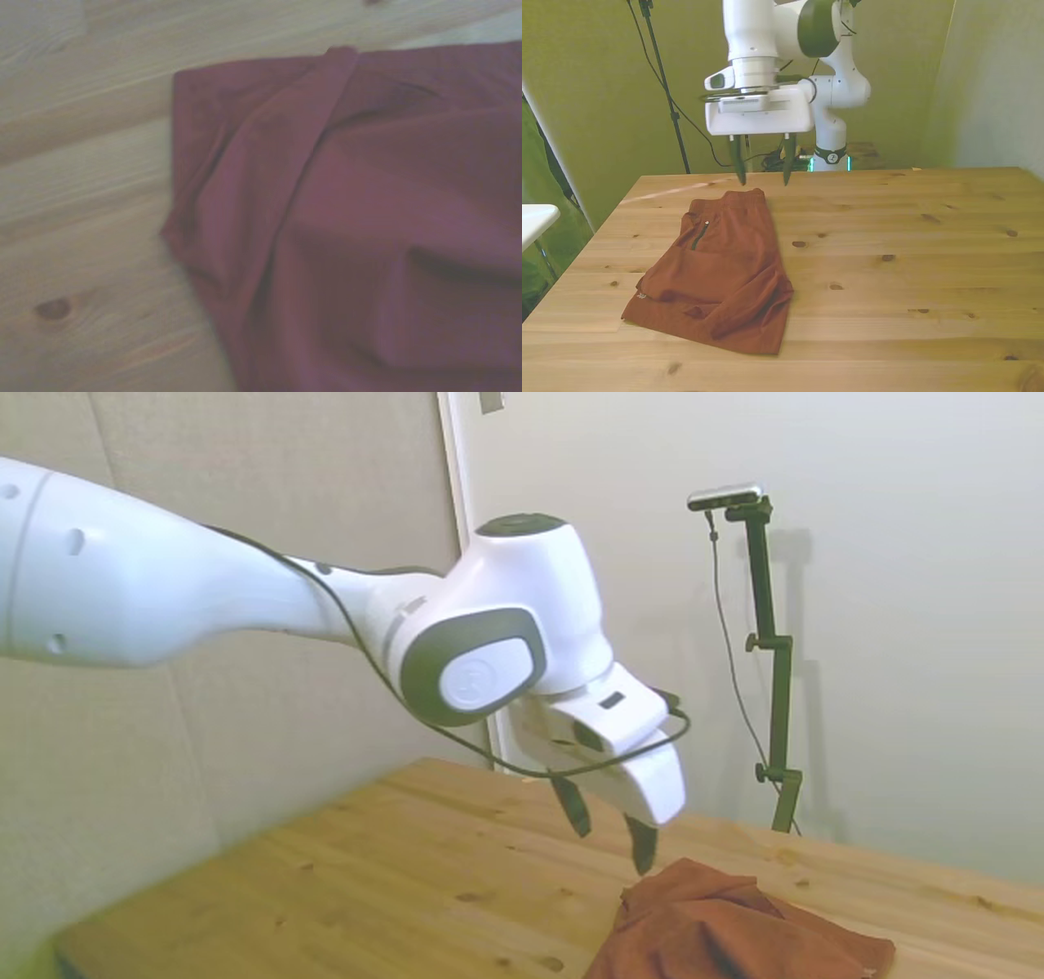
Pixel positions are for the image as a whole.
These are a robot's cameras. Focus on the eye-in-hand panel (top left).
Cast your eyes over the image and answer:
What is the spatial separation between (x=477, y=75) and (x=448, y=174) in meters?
0.081

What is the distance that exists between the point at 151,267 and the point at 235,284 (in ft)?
0.194

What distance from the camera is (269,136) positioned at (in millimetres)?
349

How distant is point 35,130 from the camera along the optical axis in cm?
37.8

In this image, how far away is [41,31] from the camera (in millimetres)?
408

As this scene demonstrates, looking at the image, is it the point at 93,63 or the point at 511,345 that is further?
the point at 93,63

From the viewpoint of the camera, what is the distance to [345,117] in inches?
13.82

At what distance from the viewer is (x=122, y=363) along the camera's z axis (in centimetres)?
31.6

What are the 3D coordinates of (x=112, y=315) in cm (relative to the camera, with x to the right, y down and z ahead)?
(-9.5, 7.6, 32.6)

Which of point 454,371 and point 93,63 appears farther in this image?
point 93,63

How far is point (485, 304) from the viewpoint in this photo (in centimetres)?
29.4

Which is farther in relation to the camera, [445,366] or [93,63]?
[93,63]

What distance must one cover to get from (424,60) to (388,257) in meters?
0.156

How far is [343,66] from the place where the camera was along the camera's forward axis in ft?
1.188

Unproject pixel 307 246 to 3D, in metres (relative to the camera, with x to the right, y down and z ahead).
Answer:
(0.030, 0.030, 0.314)

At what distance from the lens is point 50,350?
1.062 ft

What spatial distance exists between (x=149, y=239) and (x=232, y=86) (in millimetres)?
127
